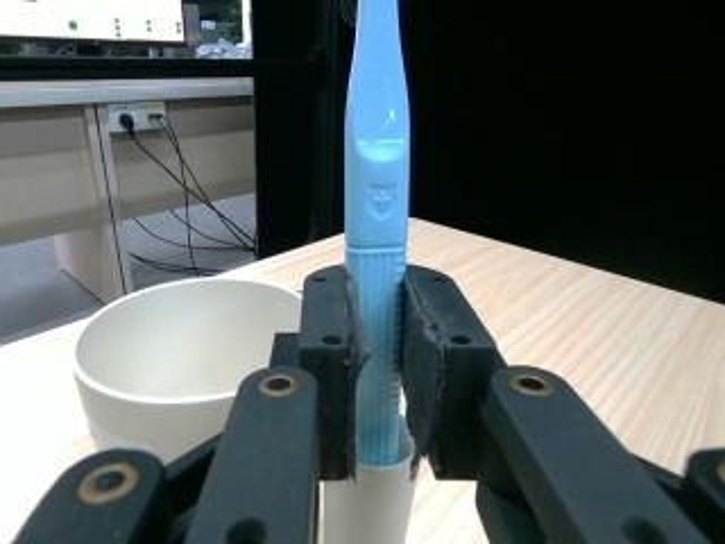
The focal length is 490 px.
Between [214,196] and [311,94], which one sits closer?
[311,94]

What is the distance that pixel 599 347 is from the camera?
0.340 m

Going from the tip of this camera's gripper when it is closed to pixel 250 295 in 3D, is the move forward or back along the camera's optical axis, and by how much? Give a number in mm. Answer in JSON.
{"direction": "forward", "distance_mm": 78}

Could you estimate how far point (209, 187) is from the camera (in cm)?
167.0

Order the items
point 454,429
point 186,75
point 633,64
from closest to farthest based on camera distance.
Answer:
point 454,429, point 633,64, point 186,75

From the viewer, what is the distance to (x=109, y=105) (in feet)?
4.370

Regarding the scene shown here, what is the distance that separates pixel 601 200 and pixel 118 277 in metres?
1.398

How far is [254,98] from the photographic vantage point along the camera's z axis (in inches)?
51.16

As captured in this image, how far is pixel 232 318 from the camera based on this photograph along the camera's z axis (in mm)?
195

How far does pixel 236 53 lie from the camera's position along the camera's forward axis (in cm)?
180.1

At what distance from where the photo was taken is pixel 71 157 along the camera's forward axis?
1.321 metres

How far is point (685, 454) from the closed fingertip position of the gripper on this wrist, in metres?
0.224

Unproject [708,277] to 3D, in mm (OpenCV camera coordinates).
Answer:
(591, 10, 870)

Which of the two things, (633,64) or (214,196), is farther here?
(214,196)

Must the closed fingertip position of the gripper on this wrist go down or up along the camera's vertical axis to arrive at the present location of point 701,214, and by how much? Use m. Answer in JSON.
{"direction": "up", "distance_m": 0.104}

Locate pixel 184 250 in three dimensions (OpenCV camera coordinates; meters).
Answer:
(-0.759, -0.092, 2.057)

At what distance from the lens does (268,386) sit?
0.236 feet

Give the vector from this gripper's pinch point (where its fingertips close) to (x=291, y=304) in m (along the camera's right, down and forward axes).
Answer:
(-0.030, 0.005, 0.070)

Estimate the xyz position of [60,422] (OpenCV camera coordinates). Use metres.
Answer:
(-0.154, 0.077, 0.241)

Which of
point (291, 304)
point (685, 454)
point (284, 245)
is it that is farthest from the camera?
point (284, 245)

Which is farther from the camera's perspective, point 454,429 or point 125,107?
point 125,107

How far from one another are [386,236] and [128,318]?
11.7 centimetres

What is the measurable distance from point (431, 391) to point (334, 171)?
4.205 feet

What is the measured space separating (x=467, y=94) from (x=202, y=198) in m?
0.997

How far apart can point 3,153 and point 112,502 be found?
4.889 feet

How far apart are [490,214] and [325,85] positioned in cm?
55.4

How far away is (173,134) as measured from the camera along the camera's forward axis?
1502 millimetres
